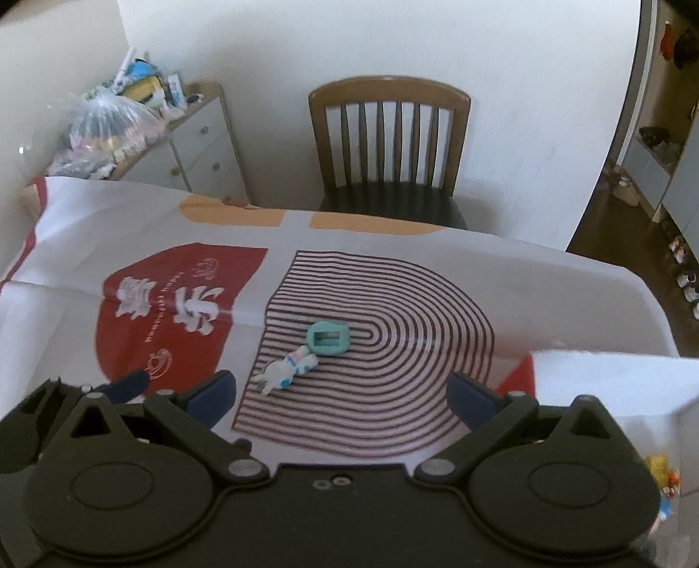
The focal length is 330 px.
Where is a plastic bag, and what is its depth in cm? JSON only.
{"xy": [115, 125], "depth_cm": 53.3}
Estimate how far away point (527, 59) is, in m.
0.60
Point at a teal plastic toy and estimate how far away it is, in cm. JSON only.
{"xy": [326, 338], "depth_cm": 28.3}
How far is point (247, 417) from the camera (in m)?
0.26
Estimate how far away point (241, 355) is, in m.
0.30
